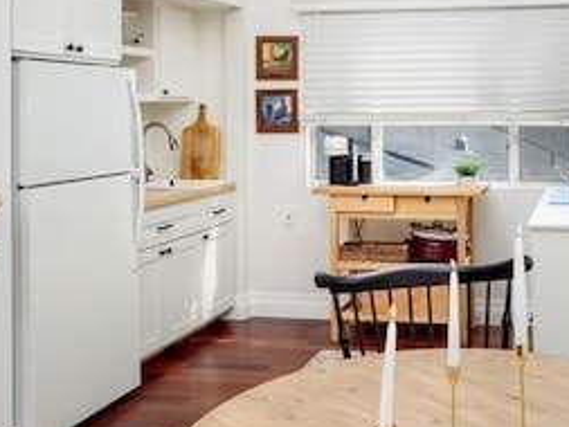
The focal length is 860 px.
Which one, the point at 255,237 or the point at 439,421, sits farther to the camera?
the point at 255,237

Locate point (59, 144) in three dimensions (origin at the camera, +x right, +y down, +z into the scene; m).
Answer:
(-0.93, -0.29, 3.63)

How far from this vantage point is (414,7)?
537 centimetres

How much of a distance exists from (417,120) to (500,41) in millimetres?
731

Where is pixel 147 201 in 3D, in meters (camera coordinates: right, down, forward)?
(-0.70, -0.07, 4.50)

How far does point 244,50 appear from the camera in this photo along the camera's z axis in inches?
222

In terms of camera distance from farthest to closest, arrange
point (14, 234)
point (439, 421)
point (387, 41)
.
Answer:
1. point (387, 41)
2. point (14, 234)
3. point (439, 421)

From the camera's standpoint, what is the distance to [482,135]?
5.50 m

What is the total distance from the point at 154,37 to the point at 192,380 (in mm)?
1989

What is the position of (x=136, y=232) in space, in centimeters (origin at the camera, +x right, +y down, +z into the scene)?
(-70, 8, 415)

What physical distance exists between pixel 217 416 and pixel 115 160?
7.95 feet

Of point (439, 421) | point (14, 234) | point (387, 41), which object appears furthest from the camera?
point (387, 41)

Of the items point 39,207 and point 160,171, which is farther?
point 160,171

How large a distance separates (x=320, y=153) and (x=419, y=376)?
3821 mm

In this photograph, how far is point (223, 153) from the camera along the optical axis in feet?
18.8

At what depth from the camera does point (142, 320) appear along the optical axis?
15.1ft

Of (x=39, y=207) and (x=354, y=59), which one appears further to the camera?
(x=354, y=59)

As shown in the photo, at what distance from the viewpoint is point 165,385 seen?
4.42m

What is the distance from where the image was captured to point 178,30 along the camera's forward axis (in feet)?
17.7

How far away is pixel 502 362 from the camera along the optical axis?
2092 millimetres

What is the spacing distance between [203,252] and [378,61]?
166cm

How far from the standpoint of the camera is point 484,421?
1710 mm

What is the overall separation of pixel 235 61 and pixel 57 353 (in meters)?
2.62
